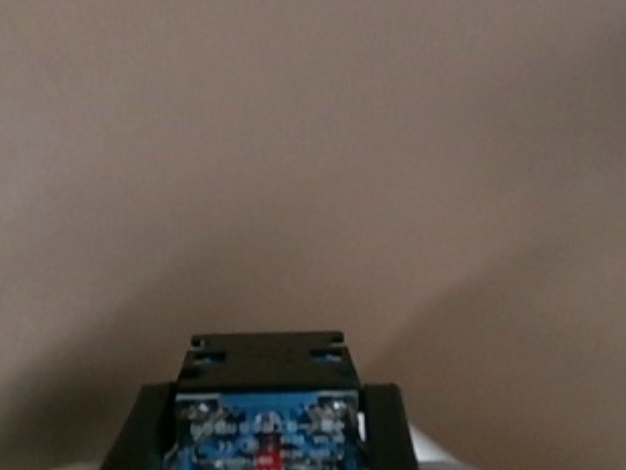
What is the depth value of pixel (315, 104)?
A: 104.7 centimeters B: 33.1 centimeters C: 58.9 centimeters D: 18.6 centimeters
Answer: B
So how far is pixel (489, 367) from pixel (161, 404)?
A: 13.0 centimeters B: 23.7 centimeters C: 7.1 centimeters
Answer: B
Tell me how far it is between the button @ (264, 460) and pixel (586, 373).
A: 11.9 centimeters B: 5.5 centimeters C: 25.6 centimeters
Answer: C
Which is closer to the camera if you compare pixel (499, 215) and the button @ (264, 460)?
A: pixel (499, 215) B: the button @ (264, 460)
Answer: B
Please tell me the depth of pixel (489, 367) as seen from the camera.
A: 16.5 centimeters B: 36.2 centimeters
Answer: B
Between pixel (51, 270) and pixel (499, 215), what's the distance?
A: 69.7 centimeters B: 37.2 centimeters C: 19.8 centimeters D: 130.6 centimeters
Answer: C
